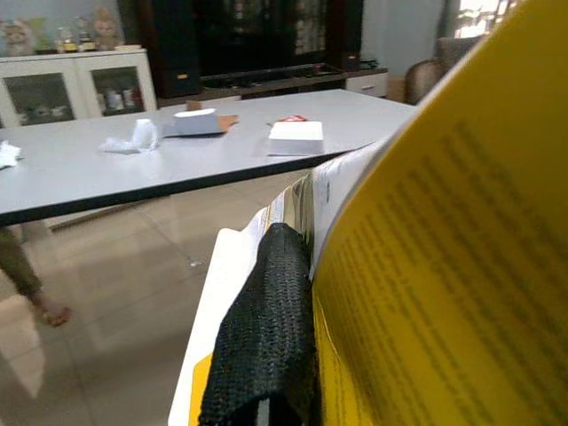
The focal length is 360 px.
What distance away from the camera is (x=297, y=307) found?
0.066 m

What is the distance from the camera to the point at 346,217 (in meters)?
0.068

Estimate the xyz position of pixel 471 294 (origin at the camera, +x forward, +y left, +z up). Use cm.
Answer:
(5.3, -2.8, -1.3)

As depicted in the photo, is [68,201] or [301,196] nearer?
[301,196]

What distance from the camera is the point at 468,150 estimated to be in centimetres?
5.3

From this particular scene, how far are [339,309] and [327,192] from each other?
2.9cm

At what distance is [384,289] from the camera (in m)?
0.062

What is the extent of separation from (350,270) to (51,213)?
0.600 m

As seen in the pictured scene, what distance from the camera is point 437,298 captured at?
56mm

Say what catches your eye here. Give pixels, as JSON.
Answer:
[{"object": "carton", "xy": [296, 138]}]

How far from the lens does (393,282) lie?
6.2cm

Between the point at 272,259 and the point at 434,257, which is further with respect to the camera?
the point at 272,259

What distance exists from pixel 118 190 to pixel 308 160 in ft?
1.092

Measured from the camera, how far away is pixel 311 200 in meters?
0.097

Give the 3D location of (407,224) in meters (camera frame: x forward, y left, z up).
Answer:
(0.061, -0.021, -0.003)

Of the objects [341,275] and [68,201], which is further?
[68,201]

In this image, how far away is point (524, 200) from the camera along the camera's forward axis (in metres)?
0.049

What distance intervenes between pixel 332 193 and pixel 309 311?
28 millimetres
